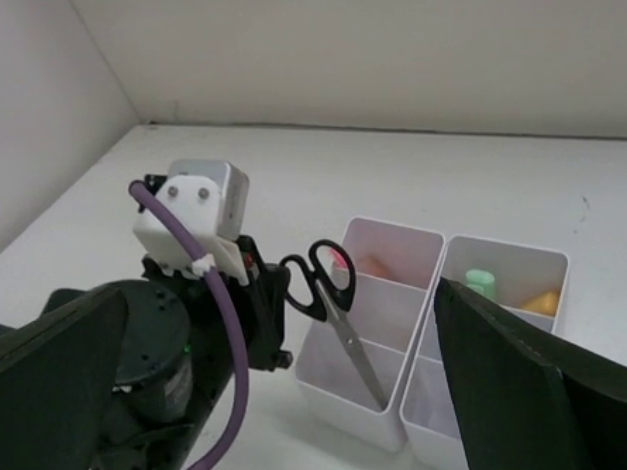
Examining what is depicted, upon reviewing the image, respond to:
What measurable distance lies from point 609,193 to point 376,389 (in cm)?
37.0

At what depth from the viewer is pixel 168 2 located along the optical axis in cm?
89.5

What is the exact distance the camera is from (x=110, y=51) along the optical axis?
1047 millimetres

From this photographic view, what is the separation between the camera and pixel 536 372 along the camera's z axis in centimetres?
8.8

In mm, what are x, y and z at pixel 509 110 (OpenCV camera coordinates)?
(269, -172, 766)

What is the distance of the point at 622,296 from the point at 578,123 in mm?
285

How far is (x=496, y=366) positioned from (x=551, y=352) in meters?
0.012

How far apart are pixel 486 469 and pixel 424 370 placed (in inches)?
13.89

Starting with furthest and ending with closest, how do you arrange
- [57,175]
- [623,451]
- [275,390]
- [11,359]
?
[57,175] → [275,390] → [11,359] → [623,451]

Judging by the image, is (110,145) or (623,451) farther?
(110,145)

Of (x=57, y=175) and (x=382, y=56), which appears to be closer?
(x=382, y=56)

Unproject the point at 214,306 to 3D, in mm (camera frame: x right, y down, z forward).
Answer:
(-60, 43, 338)

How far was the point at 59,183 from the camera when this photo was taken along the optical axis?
1013 mm

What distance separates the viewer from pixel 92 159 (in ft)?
3.510

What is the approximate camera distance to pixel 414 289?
1.544 feet

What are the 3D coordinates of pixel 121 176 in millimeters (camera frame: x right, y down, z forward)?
(-340, -104, 974)

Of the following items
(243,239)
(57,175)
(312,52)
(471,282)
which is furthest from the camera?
(57,175)

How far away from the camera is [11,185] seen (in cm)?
93.2

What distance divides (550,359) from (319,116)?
86.7 cm

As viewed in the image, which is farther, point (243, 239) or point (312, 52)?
point (312, 52)

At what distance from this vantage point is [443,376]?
455mm

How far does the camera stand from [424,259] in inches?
20.02

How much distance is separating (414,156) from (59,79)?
2.176 ft
